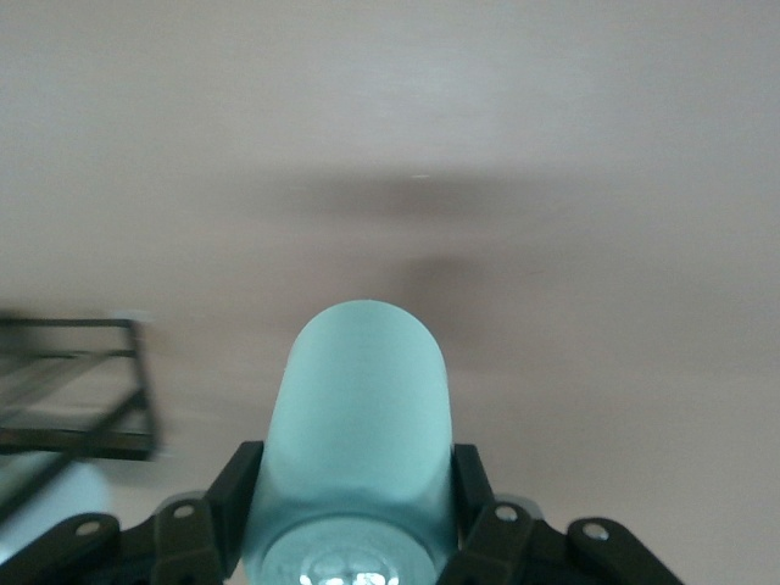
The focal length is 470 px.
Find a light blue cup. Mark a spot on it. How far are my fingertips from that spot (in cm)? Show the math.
Where the fingertips would meet: pixel (362, 466), depth ≈ 16.4 cm
Light blue cup: pixel (354, 502), depth ≈ 11.2 cm
Ahead = object depth - fingertip depth = 11.2 - 16.4 = -5.2 cm
Right of the fingertips ≈ 0.2 cm
Down from the fingertips ≈ -1.0 cm
Distance = sqrt(ahead^2 + right^2 + down^2) = sqrt((-5.2)^2 + 0.2^2 + (-1.0)^2) = 5.3 cm
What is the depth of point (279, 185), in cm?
34.2
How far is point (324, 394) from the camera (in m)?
0.142
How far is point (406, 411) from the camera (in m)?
0.138
